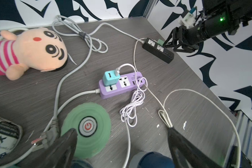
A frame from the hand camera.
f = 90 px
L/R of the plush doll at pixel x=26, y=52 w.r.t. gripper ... left
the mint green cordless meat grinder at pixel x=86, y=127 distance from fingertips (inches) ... 3.0
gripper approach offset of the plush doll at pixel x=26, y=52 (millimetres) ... 147
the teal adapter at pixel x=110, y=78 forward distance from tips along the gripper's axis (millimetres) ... 159
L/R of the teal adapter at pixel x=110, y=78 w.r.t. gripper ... left
